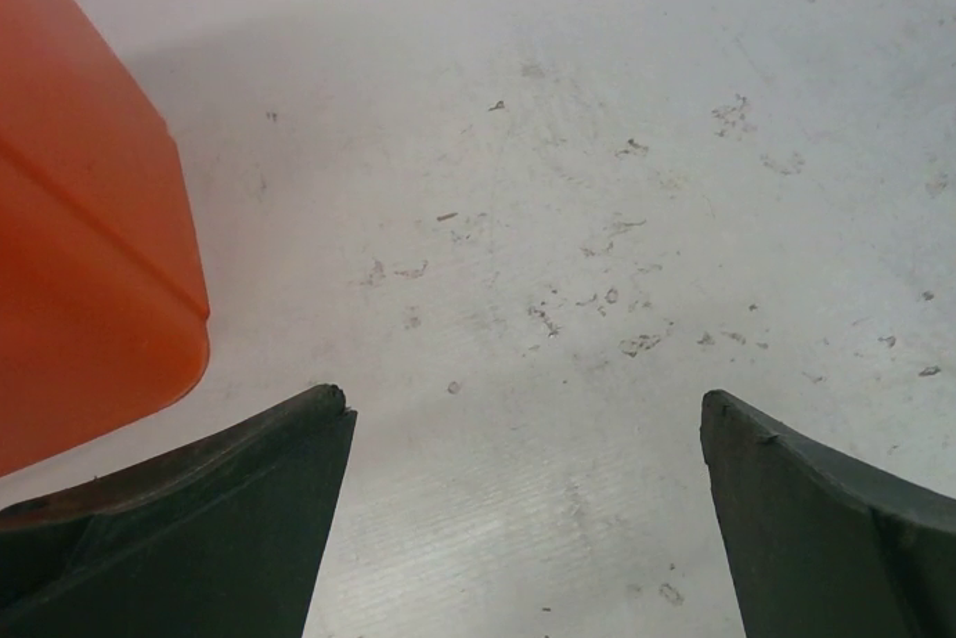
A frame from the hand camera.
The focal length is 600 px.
### Let me know the depth of the orange bin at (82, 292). (Unit: metres) Use a full sentence.
From the look of it, the orange bin is 0.240 m from the camera.

### Is the orange bin further left than the gripper is?
Yes.

